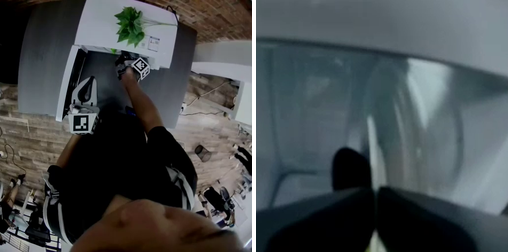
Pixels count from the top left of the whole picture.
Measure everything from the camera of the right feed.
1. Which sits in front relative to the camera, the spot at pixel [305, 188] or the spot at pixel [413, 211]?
The spot at pixel [413, 211]
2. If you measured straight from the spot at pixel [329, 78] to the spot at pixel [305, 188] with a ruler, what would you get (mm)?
About 223 millimeters
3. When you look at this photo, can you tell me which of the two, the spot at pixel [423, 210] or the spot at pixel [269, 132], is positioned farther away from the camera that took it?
The spot at pixel [269, 132]
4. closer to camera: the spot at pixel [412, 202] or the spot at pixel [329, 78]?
The spot at pixel [412, 202]
